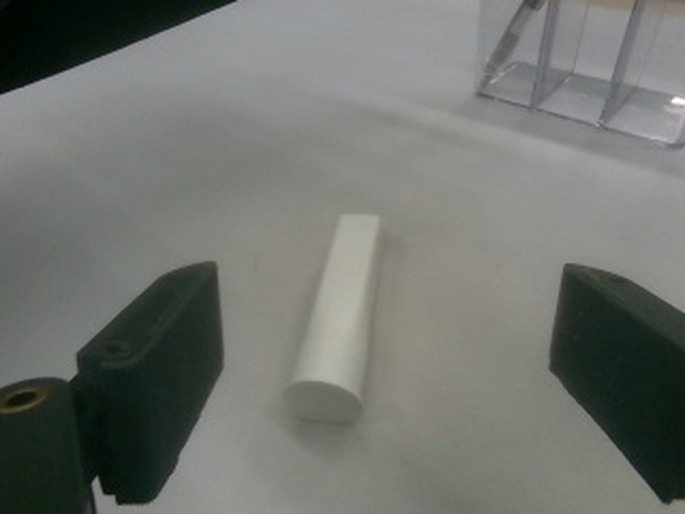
[request] What is the depth value of the organizer located at (x=617, y=65)? Round it.
[reply] 24 cm
[request] Range to the point at (x=298, y=333)? Round it.
[reply] 19 cm
[request] So how far is the point at (x=444, y=307) from the organizer located at (x=617, y=65)? Round it.
[reply] 17 cm
